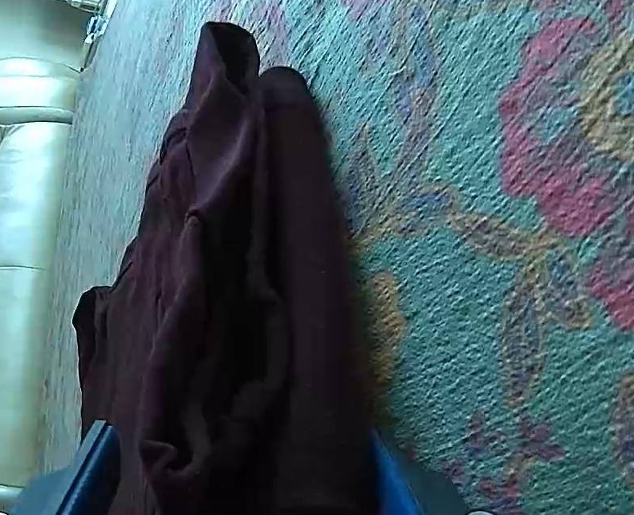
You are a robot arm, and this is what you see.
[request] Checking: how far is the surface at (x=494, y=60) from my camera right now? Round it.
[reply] around 4 inches
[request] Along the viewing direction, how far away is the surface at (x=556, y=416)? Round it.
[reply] around 3 inches
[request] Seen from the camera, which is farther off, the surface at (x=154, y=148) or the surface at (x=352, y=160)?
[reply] the surface at (x=154, y=148)
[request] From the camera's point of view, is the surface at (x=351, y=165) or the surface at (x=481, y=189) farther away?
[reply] the surface at (x=351, y=165)
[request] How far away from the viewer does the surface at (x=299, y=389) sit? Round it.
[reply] around 5 inches
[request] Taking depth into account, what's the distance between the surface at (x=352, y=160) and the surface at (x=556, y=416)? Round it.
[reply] around 4 inches
